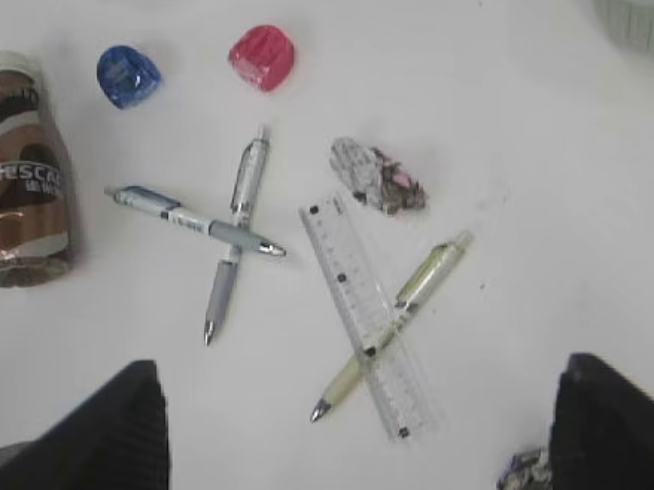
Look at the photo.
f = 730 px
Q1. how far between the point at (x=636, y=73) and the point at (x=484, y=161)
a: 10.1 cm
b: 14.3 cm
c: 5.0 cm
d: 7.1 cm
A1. a

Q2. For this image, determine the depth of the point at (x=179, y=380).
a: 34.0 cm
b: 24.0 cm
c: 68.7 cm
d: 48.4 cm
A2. d

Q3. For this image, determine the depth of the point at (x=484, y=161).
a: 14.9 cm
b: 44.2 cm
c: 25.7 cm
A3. b

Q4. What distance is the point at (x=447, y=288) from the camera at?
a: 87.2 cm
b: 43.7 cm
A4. b

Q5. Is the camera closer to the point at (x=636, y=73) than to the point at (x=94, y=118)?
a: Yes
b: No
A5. a

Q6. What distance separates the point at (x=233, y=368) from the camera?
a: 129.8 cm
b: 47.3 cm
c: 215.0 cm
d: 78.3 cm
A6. b

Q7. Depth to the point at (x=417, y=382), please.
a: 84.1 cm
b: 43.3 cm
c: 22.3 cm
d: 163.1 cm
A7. b

